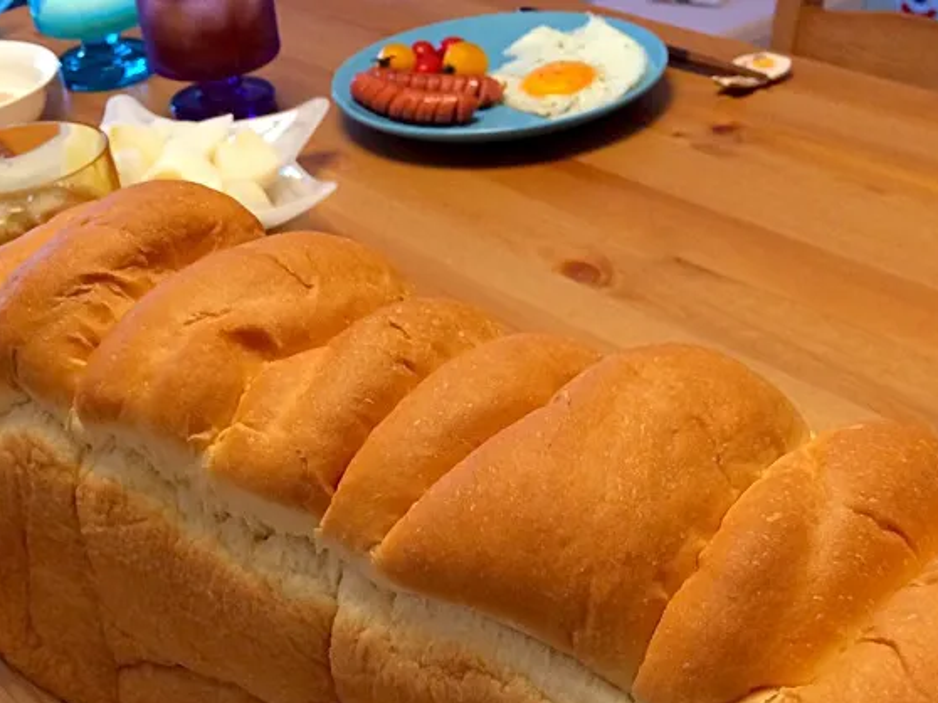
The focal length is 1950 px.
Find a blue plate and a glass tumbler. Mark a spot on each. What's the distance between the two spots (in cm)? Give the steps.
Blue plate: at (495, 46), depth ~ 121.9 cm
Glass tumbler: at (9, 187), depth ~ 98.3 cm
Gap in the image plane ~ 28.9 cm
Depth gap = 121.9 - 98.3 = 23.6 cm
Straight-line distance = sqrt(gap in the image plane**2 + depth gap**2) = sqrt(28.9**2 + 23.6**2) = 37.3 cm
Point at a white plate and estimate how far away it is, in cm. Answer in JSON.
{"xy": [278, 138], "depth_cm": 112.8}
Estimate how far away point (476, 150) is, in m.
1.159
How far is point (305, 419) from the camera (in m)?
0.705
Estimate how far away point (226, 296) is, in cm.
74.1
